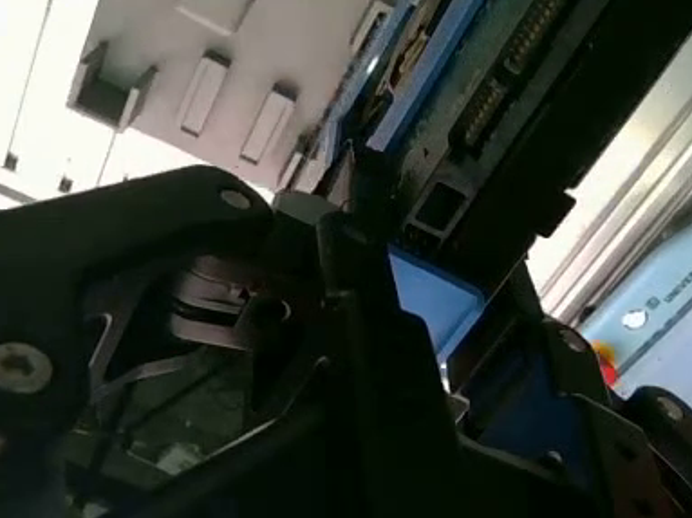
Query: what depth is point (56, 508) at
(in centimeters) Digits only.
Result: 7.1
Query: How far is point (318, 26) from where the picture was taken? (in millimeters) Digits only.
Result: 449
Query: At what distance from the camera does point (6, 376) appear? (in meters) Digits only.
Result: 0.070
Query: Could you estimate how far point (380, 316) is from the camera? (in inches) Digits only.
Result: 3.8
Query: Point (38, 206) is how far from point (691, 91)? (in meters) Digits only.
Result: 0.476
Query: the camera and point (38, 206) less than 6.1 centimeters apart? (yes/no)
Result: No
